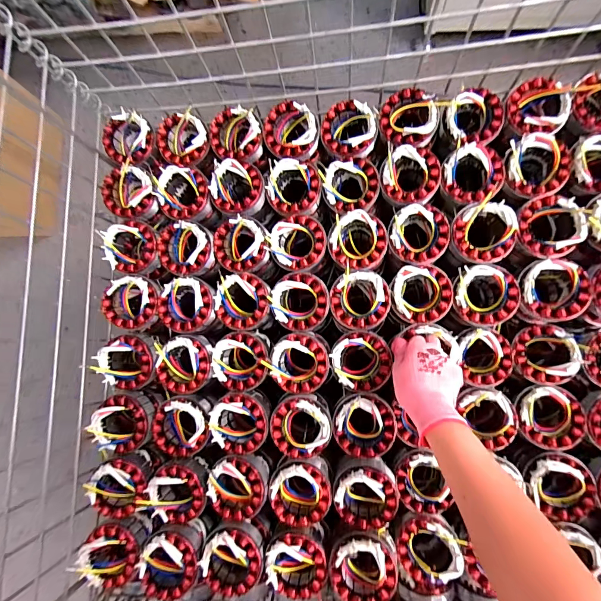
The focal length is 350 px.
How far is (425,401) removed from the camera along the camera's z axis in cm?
39.3

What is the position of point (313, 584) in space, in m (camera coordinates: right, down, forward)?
(0.017, 0.377, 0.459)

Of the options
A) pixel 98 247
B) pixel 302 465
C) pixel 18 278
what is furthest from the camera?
pixel 98 247

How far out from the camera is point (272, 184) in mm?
532

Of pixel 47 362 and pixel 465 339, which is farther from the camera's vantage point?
pixel 465 339

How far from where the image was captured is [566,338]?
497 millimetres

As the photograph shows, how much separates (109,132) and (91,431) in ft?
1.54

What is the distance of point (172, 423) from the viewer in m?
0.53

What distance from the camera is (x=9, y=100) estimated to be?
0.41 meters

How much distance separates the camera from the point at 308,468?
1.561 feet

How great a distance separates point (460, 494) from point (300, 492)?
0.29 meters

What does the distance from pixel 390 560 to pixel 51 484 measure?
0.45m

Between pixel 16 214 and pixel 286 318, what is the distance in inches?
13.98

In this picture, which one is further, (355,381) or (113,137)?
(113,137)

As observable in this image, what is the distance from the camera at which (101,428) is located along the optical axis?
0.51m

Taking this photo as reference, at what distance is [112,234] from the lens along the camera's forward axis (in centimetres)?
53.9

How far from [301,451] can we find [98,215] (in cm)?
47.2

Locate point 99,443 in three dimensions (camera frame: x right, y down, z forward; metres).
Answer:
(-0.289, 0.206, 0.498)

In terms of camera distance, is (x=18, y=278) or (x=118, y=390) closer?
(x=18, y=278)

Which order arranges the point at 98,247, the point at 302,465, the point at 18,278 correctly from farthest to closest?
the point at 98,247 → the point at 302,465 → the point at 18,278

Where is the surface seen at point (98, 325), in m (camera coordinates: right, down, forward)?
(-0.308, 0.039, 0.526)

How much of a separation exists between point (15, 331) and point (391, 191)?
51.1 cm

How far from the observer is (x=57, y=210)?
46.8cm
